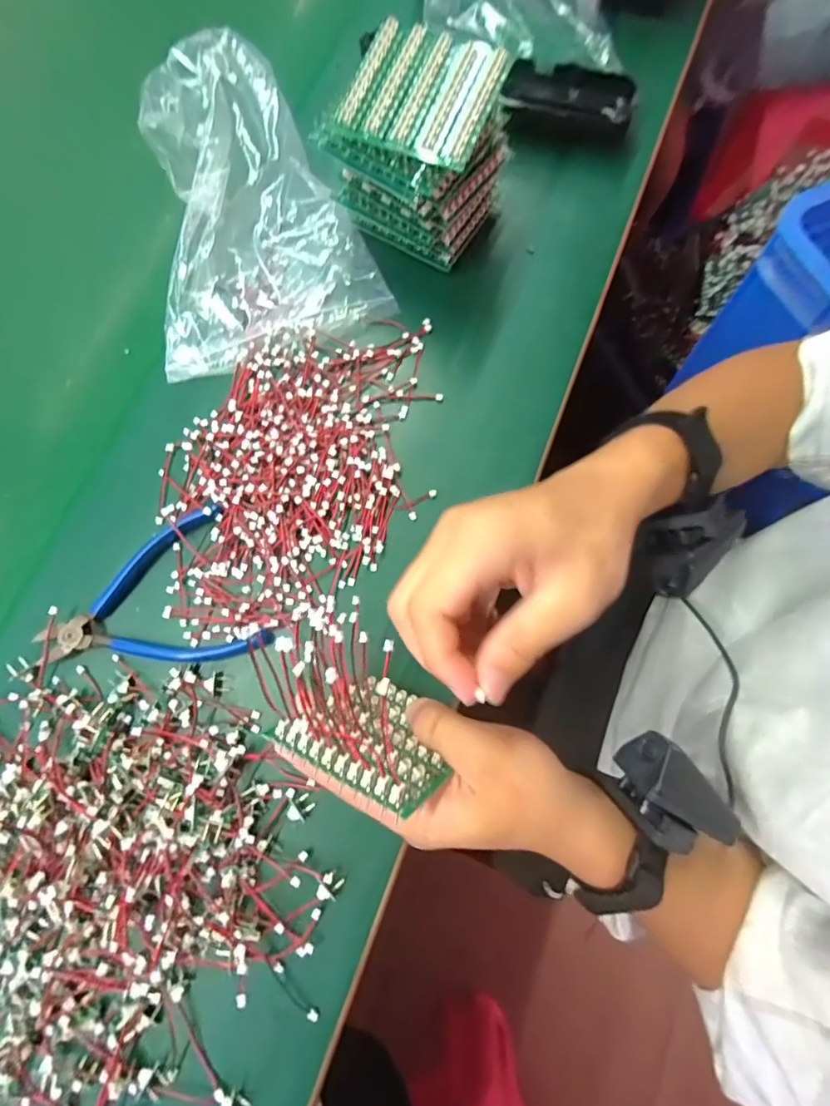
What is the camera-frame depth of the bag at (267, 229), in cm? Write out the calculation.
Edges: (206, 29), (309, 330)
True size across the view: about 23.3 cm
Size in the image = sqrt((309 - 206)^2 + (330 - 29)^2) = 318 px
Focal length: about 500 px
Depth = focal length * true size / size in the image = 500 * 23.3 / 318 = 36.6 cm
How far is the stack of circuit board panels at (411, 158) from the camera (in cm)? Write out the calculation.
Edges: (477, 39), (377, 237)
True size across the view: about 15.3 cm
Size in the image = sqrt((477 - 377)^2 + (237 - 39)^2) = 222 px
Depth = focal length * true size / size in the image = 500 * 15.3 / 222 = 34.5 cm
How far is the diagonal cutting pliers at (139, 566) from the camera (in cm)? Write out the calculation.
Edges: (50, 632), (273, 634)
True size across the view: about 14.6 cm
Size in the image = sqrt((273 - 50)^2 + (634 - 632)^2) = 223 px
Depth = focal length * true size / size in the image = 500 * 14.6 / 223 = 32.7 cm
